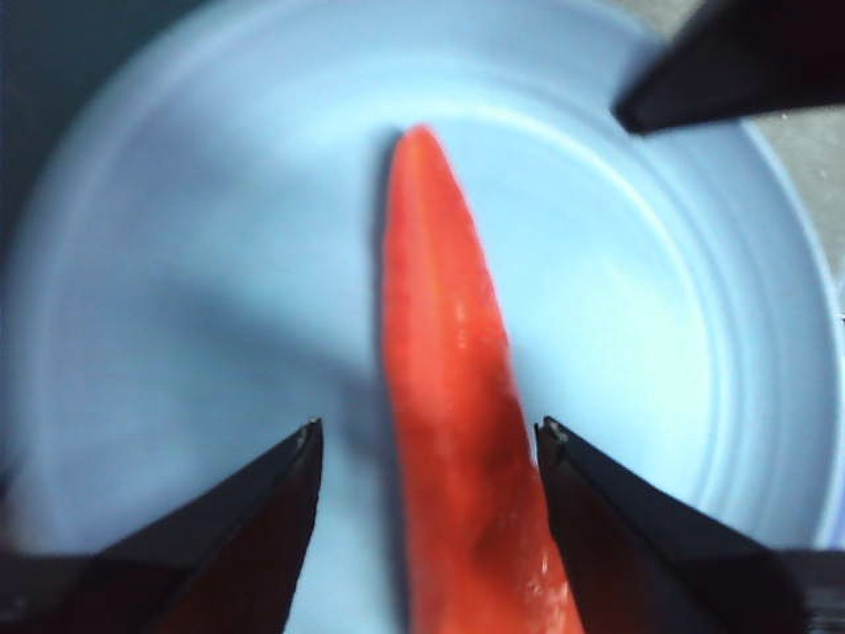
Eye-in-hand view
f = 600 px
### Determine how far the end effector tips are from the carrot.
0.054 metres.

